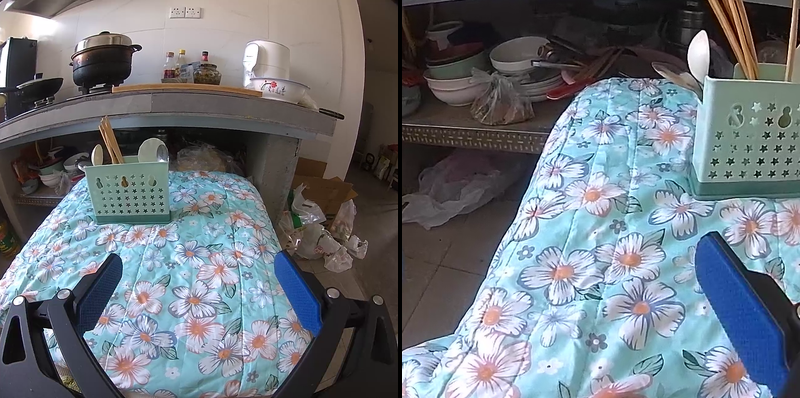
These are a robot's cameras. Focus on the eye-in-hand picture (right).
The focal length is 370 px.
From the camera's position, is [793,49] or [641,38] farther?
[641,38]

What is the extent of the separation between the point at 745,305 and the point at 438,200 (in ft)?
3.58

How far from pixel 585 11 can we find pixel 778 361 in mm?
970

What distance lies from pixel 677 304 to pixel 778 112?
216mm

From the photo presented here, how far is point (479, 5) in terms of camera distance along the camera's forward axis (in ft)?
3.40

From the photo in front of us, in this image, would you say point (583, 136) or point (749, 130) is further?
point (583, 136)

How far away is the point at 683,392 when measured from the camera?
24.5 centimetres

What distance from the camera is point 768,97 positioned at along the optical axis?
336 millimetres

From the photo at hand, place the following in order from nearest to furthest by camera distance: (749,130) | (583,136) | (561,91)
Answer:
(749,130) → (583,136) → (561,91)

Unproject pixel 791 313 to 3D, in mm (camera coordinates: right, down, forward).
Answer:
(47, 30, 79)

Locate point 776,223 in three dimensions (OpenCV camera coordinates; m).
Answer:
(0.192, 0.034, 0.371)

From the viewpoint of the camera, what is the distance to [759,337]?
81 millimetres

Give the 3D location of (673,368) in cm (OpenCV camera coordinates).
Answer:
(5.9, 13.2, 26.0)

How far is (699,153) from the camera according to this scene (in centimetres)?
39.5

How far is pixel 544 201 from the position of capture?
41.1 cm

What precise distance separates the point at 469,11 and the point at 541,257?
1046 mm

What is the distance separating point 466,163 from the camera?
1119 millimetres

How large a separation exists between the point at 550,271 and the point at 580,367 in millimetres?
106

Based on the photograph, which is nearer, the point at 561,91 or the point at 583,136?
the point at 583,136

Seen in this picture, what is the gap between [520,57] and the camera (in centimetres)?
83.8

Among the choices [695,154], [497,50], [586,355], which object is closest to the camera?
[586,355]

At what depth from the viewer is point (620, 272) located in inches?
13.42

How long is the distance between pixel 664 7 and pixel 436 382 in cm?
98.0
